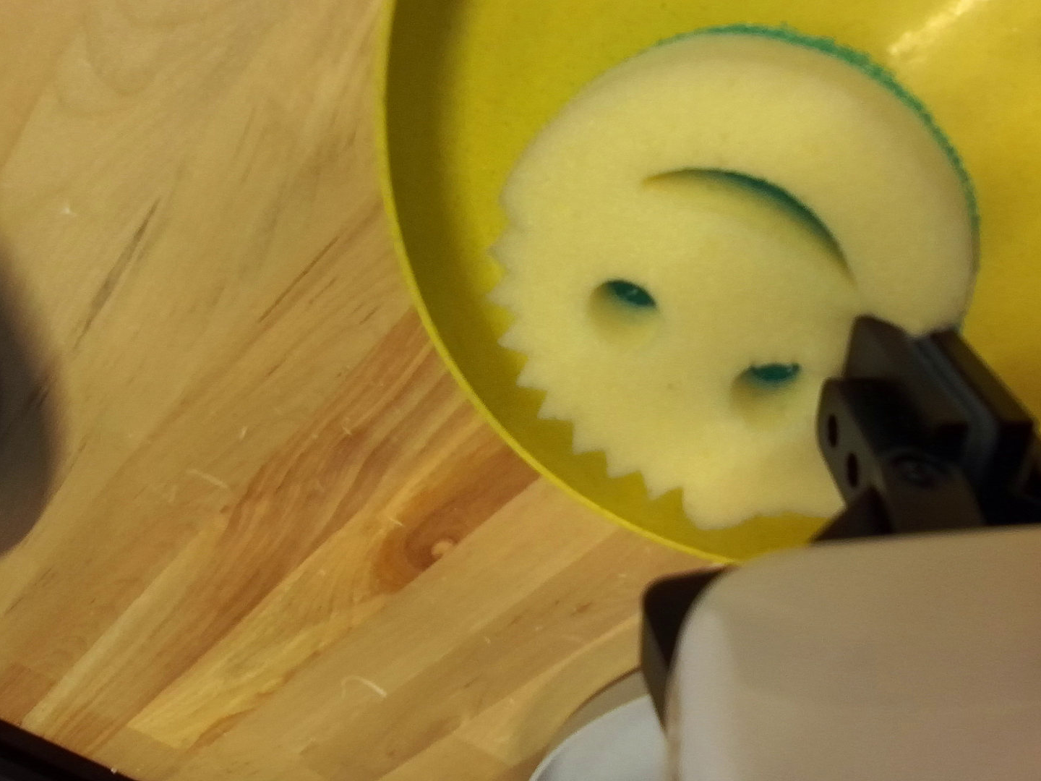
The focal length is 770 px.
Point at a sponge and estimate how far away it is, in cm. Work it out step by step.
Position in the image: (742, 210)
Edges: (536, 136), (847, 336)
Size in the image = sqrt((847 - 536)^2 + (336 - 136)^2) = 370 px
True size: about 7.0 cm
Distance from the camera = focal length * true size / size in the image = 770 * 7.0 / 370 = 14.6 cm
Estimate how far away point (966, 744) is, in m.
0.060
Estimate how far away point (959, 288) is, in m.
0.139
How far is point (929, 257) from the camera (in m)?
0.135
